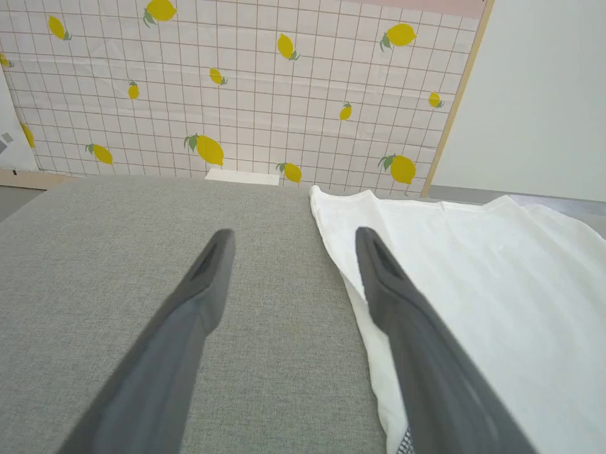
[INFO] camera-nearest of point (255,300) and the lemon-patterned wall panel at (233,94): Point (255,300)
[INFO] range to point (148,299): 252 millimetres
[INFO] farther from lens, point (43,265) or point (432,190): Point (432,190)
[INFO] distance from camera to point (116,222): 338 millimetres
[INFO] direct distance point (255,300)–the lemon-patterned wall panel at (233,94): 725 millimetres
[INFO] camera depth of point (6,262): 277 millimetres
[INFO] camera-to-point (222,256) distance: 97 millimetres
